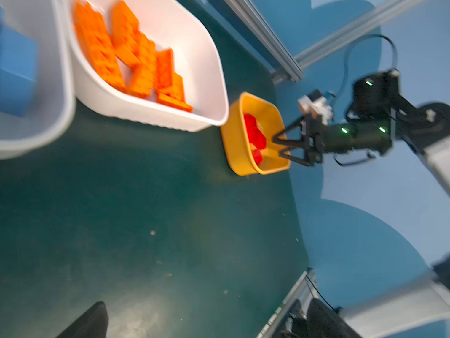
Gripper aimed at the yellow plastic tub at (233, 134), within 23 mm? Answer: No
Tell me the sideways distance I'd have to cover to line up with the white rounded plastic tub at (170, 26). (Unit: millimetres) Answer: Left: 60 mm
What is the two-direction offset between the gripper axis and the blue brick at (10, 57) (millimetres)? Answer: Left: 136 mm, up: 101 mm
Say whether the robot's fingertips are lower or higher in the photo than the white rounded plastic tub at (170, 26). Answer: Lower
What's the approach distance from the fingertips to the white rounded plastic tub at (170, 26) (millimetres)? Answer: 334 mm
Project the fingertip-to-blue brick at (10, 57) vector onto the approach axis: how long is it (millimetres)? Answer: 98 mm
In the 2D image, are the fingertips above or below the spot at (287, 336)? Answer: Above
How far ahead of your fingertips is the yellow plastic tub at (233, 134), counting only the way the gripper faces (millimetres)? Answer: 340 mm
